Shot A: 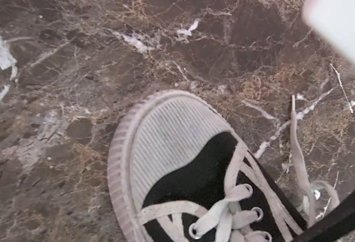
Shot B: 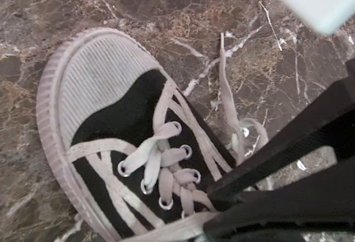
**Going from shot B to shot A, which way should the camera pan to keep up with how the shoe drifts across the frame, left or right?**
right

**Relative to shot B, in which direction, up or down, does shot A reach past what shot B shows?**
up

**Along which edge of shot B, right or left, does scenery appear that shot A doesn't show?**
right

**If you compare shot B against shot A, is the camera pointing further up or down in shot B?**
down

